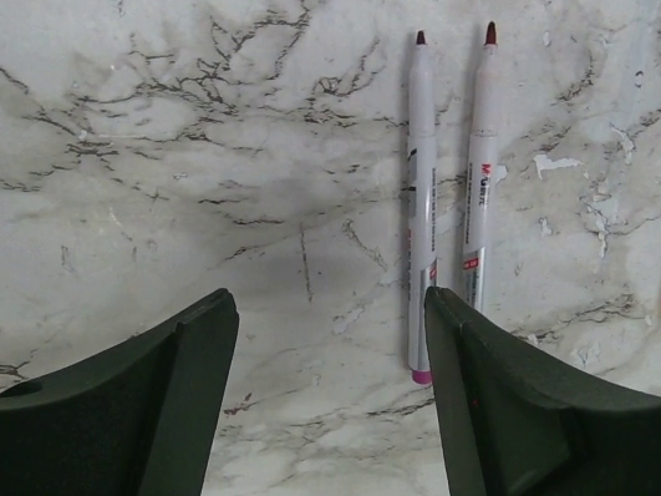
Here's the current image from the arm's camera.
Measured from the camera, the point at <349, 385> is 0.20 meters away.
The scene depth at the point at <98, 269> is 0.17 meters.
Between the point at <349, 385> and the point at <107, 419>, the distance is 0.14 meters.
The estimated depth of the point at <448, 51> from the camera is 0.16 meters.
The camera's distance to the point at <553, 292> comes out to 0.20 meters.
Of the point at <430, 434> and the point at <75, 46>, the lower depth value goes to the point at <75, 46>.
